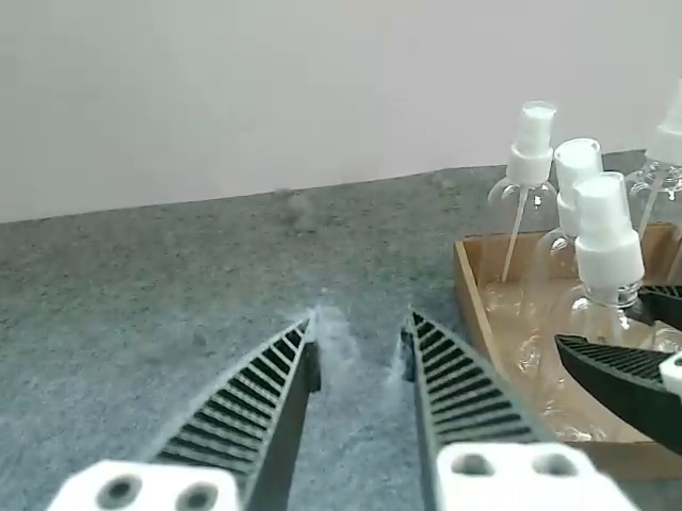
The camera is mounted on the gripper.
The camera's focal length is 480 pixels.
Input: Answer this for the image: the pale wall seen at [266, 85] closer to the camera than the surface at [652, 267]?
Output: Nope
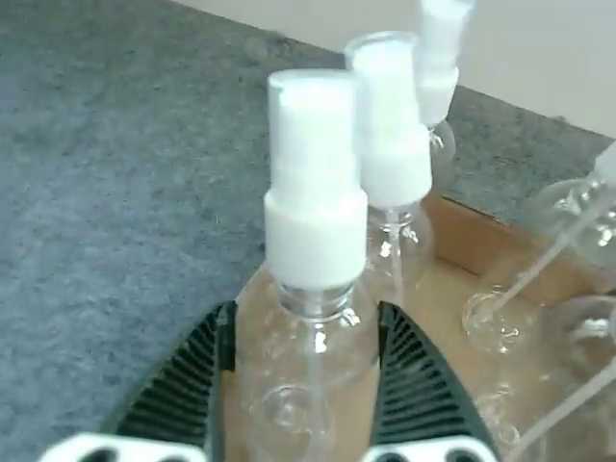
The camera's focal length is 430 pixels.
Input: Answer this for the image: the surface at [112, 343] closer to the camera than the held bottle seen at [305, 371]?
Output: Nope
